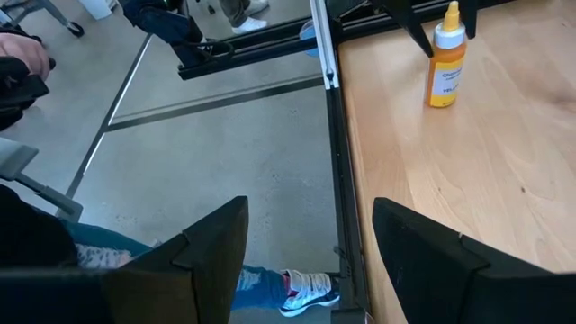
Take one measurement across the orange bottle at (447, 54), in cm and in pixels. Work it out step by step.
Physical size ≈ 3.1 cm
Opposite edges: (434, 52), (464, 57)
Apparent size = √((464 − 434)² + (57 − 52)²) = 30 px
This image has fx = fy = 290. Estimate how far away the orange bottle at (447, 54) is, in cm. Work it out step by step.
Distance = focal length × physical size ÷ apparent size = 290 × 3.1 ÷ 30 = 30.0 cm
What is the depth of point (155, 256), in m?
0.064
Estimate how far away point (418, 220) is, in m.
0.083
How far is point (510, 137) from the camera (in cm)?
30.2
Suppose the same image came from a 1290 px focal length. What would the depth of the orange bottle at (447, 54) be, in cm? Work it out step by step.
Distance = focal length × physical size ÷ apparent size = 1290 × 3.1 ÷ 30 = 133.3 cm
